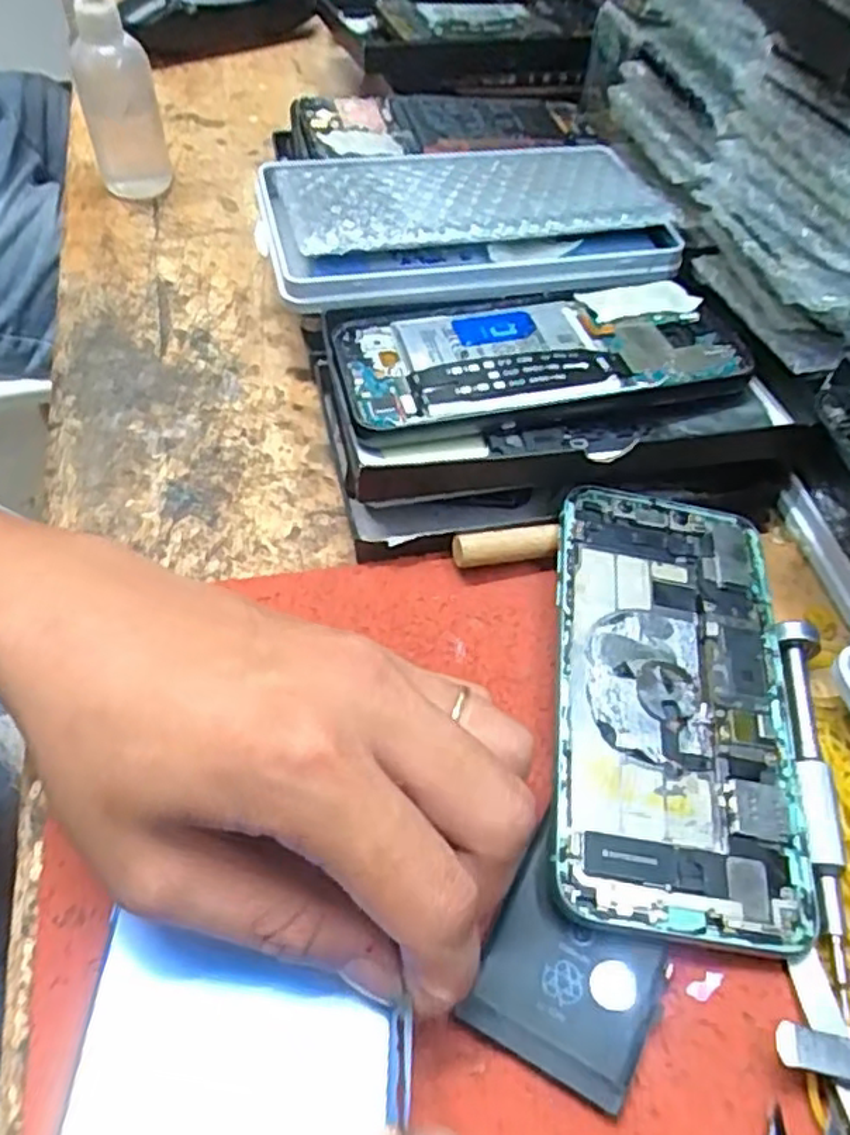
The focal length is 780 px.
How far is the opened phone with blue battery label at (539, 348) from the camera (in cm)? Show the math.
Opposite edges: (343, 390), (739, 340)
Real size across the line of sight ≈ 16.0 cm
Size in pixels = √((739 - 343)² + (390 - 340)²) = 399 px
Distance = focal length × real size / size in pixels = 780 × 16.0 / 399 = 31.3 cm
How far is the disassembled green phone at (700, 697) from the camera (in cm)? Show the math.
Opposite edges: (688, 504), (682, 940)
Real size across the line of sight ≈ 13.8 cm
Size in pixels = √((688 - 682)² + (940 - 504)²) = 436 px
Distance = focal length × real size / size in pixels = 780 × 13.8 / 436 = 24.7 cm
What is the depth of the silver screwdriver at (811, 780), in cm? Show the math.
Opposite edges: (795, 621), (847, 984)
Real size across the line of sight ≈ 11.3 cm
Size in pixels = √((847 - 795)² + (984 - 621)²) = 367 px
Distance = focal length × real size / size in pixels = 780 × 11.3 / 367 = 24.0 cm
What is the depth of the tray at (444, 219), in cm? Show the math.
Opposite edges: (265, 238), (674, 217)
Real size across the line of sight ≈ 18.3 cm
Size in pixels = √((674 - 265)² + (238 - 217)²) = 410 px
Distance = focal length × real size / size in pixels = 780 × 18.3 / 410 = 34.8 cm
